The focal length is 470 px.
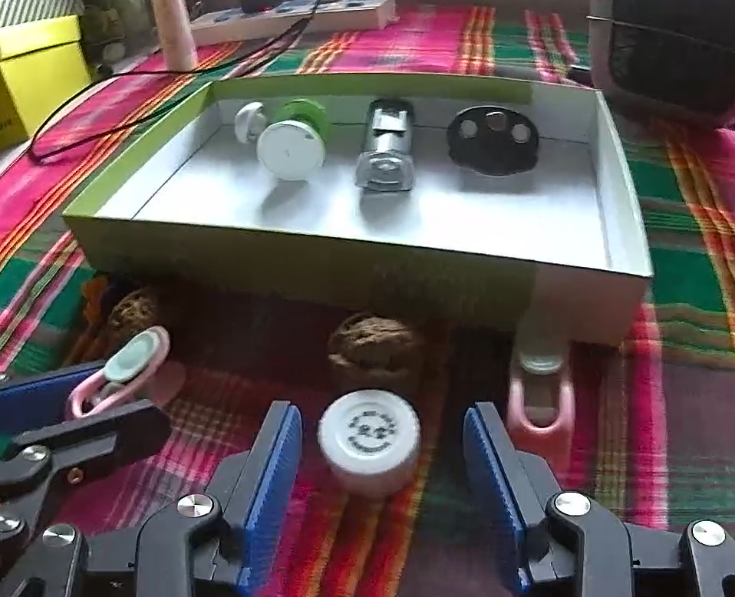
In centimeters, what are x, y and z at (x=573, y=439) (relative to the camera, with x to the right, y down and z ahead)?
(6.4, 4.4, 13.2)

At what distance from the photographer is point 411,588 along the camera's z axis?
0.358 ft

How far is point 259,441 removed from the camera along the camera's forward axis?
0.332ft

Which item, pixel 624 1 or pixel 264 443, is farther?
pixel 624 1

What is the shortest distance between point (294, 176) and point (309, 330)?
0.100m

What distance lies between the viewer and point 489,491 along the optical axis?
0.090 m

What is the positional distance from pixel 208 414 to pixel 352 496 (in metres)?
0.058

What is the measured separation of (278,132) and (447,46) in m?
0.241

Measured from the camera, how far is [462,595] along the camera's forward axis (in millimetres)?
106

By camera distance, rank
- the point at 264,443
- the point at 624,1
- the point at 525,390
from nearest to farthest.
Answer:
the point at 264,443 → the point at 525,390 → the point at 624,1

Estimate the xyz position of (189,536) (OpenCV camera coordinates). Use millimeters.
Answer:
(-31, 41, 70)

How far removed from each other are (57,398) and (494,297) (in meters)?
0.153

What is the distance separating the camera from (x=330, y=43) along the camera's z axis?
0.409 meters

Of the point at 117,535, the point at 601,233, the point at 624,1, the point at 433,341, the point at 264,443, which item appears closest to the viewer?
the point at 117,535

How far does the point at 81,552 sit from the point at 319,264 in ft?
0.385

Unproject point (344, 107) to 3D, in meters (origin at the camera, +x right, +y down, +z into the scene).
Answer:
(-0.014, -0.115, 0.267)

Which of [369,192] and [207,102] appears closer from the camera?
[369,192]

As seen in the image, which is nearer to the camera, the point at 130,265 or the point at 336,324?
the point at 336,324

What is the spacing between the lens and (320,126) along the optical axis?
0.241 metres

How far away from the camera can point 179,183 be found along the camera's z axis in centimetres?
25.3

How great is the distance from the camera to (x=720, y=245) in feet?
0.584

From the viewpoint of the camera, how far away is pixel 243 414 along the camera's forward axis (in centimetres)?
15.2

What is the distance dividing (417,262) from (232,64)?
14.47 inches
